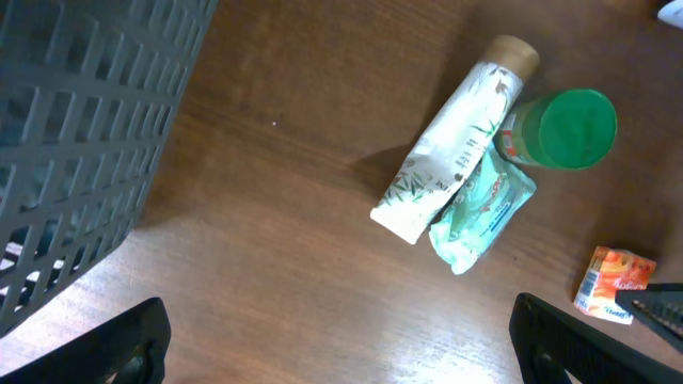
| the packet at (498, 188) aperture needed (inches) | 2.2 |
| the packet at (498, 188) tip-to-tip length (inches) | 4.6 |
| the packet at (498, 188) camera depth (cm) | 32.4 |
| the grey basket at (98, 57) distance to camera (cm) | 17.8 |
